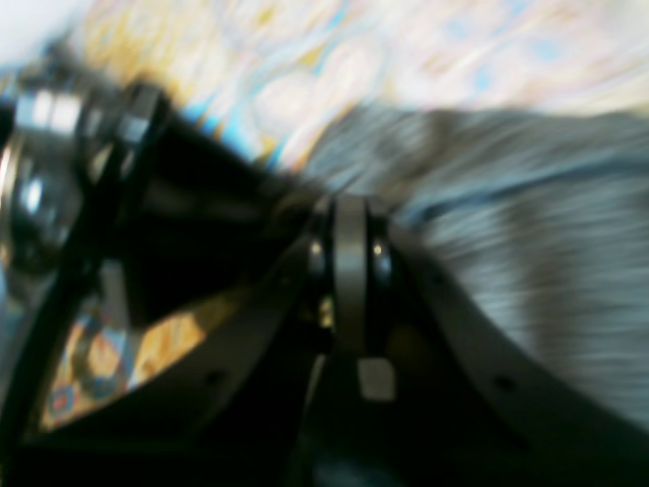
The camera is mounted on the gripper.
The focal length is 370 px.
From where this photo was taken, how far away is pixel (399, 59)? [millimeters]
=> approximately 185 mm
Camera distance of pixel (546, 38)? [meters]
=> approximately 0.165 m
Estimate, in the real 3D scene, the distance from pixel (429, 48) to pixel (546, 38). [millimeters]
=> approximately 54 mm
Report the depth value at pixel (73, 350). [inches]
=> approximately 8.2 in
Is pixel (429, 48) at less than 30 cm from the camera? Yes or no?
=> yes
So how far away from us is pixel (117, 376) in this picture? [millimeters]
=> approximately 196 mm
